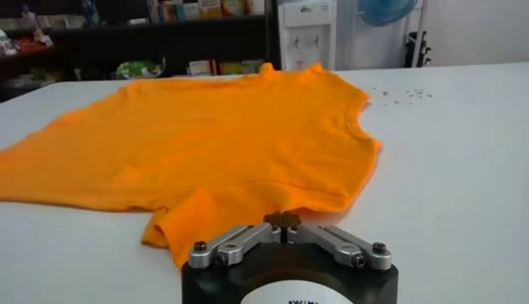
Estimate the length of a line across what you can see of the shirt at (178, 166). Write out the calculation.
True size ≈ 43.7 cm
Edges: (63, 205), (367, 103)
Apparent size = √((367 - 63)² + (205 - 103)²) = 321 px
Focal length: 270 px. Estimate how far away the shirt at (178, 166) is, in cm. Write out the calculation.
Distance = focal length · true size / apparent size = 270 · 43.7 / 321 = 36.8 cm
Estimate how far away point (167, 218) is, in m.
0.227
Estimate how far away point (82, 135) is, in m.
0.444
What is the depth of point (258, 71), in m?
1.831
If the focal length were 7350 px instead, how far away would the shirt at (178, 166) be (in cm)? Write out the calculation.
Distance = focal length · true size / apparent size = 7350 · 43.7 / 321 = 1000.6 cm
